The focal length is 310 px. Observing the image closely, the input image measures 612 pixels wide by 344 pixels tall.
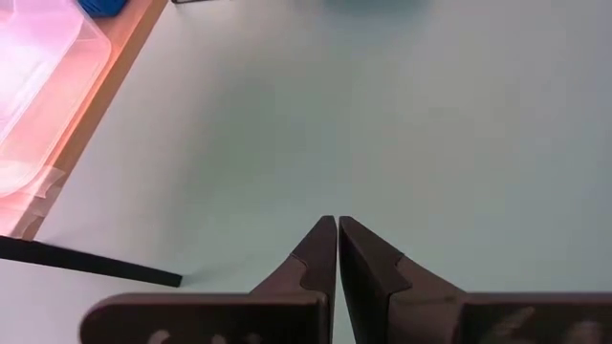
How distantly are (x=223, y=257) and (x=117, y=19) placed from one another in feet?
0.69

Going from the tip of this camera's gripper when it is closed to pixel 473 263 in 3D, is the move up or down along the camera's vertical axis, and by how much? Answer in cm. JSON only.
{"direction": "down", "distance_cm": 4.9}

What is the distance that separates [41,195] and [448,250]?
0.27 metres

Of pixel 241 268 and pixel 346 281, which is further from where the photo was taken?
pixel 241 268

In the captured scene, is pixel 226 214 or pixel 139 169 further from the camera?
pixel 139 169

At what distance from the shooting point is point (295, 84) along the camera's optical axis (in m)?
0.35

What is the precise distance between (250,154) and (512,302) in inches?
12.24

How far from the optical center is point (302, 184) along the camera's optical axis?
0.30 m

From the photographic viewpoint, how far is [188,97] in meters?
0.39

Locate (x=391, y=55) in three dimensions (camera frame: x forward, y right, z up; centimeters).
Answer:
(33.7, 9.0, 13.0)

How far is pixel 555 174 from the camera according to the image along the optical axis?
0.25 m

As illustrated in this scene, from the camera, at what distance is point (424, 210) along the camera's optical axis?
26.3cm

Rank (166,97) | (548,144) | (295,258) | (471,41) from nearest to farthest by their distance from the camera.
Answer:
(295,258)
(548,144)
(471,41)
(166,97)

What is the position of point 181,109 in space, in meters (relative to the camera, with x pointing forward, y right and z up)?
(0.385, -0.159, 0.082)

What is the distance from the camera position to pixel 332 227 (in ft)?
0.31

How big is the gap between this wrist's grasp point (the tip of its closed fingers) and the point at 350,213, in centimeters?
17.2

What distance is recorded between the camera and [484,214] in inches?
9.83

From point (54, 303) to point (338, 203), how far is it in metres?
0.31

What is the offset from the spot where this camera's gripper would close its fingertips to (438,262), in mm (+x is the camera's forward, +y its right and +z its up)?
(134, 93, -50)

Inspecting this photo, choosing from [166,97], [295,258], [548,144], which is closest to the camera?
[295,258]

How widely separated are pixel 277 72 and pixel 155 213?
8.32 inches

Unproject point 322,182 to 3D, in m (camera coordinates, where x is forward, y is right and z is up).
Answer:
(0.297, 0.013, -0.007)

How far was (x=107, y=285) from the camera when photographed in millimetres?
308

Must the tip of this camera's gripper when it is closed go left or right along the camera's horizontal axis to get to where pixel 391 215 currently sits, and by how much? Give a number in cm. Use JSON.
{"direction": "right", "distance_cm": 6.2}

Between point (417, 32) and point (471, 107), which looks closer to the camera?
point (471, 107)

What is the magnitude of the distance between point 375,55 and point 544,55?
16.0 centimetres

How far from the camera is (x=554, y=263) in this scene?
0.22 m
